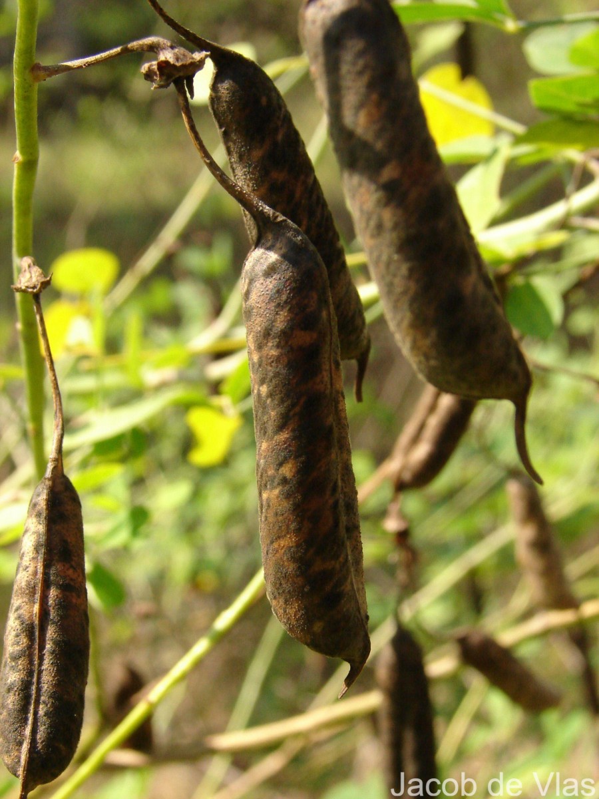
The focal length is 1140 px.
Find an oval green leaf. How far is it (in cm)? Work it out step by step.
Position in the image: (85, 271)
Edge pixels: (52, 275), (118, 267)
Apparent size = √((118 − 52)² + (275 − 267)²) = 66 px
Real size ≈ 1.1 cm
Distance = focal length × real size ÷ apparent size = 1140 × 1.1 ÷ 66 = 19.0 cm
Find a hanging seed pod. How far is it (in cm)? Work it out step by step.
Position in the image: (302, 438)
Edge pixels: (182, 88), (345, 687)
Apparent size = √((345 − 182)² + (687 − 88)²) = 621 px
Real size ≈ 5.3 cm
Distance = focal length × real size ÷ apparent size = 1140 × 5.3 ÷ 621 = 9.7 cm
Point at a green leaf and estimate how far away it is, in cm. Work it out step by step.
Position in the image: (126, 417)
Edge pixels: (64, 444), (198, 391)
Apparent size = √((198 − 64)² + (444 − 391)²) = 144 px
Real size ≈ 1.9 cm
Distance = focal length × real size ÷ apparent size = 1140 × 1.9 ÷ 144 = 15.0 cm
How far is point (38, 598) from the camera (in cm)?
10.0
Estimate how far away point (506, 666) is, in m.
0.172
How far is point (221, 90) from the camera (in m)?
0.102
